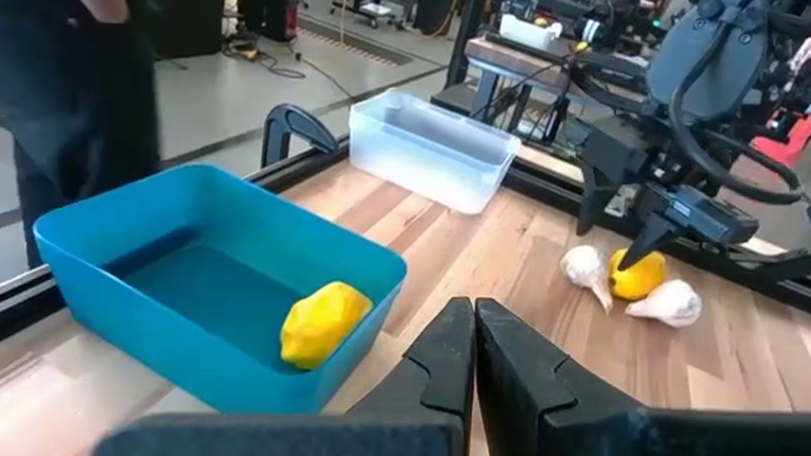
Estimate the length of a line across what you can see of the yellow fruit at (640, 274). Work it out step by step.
Actual size ≈ 5.3 cm
Edge pixels: (611, 274), (665, 274)
Apparent size = 665 - 611 = 54 px
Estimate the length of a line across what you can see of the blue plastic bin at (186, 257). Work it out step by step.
Actual size ≈ 14.0 cm
Edge pixels: (161, 372), (252, 185)
Apparent size = sqrt((252 - 161)^2 + (372 - 185)^2) = 208 px
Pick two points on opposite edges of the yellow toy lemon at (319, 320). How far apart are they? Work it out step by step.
Actual size ≈ 5.8 cm
Edge pixels: (285, 360), (350, 286)
Apparent size = sqrt((350 - 285)^2 + (360 - 286)^2) = 98 px
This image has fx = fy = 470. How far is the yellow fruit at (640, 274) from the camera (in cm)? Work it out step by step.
Distance from the camera = focal length * actual size / apparent size = 470 * 5.3 / 54 = 46.1 cm
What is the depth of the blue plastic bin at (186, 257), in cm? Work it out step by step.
Distance from the camera = focal length * actual size / apparent size = 470 * 14.0 / 208 = 31.6 cm
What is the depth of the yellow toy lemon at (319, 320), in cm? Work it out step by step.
Distance from the camera = focal length * actual size / apparent size = 470 * 5.8 / 98 = 27.8 cm
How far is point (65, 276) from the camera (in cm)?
25.3
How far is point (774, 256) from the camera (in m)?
0.542
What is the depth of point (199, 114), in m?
2.575
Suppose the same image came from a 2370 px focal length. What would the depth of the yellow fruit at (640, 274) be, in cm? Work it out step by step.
Distance from the camera = focal length * actual size / apparent size = 2370 * 5.3 / 54 = 232.6 cm
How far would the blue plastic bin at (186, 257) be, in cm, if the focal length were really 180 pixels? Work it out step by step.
Distance from the camera = focal length * actual size / apparent size = 180 * 14.0 / 208 = 12.1 cm
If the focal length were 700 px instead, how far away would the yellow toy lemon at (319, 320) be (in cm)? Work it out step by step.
Distance from the camera = focal length * actual size / apparent size = 700 * 5.8 / 98 = 41.4 cm
